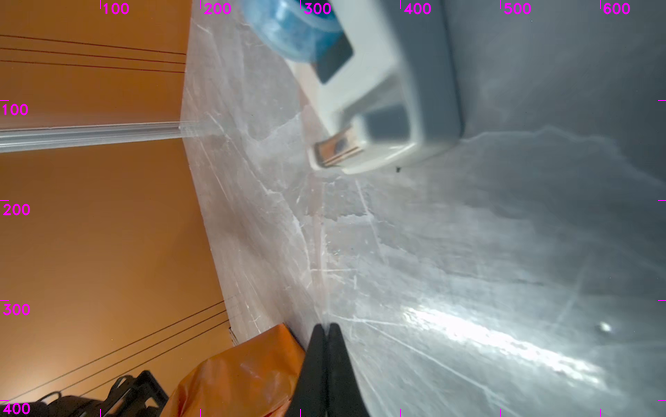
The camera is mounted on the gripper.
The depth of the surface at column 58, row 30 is 15.4 in.
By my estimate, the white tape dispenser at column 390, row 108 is 3.2 in from the camera.
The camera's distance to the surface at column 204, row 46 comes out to 14.3 in.
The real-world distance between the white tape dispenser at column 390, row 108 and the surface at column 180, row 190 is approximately 36.6 in.
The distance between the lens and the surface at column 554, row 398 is 3.5 in.
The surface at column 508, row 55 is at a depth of 3.1 in.
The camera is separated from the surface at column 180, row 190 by 33.0 in.
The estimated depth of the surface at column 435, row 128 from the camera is 3.3 in.
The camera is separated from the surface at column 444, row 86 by 3.4 in.
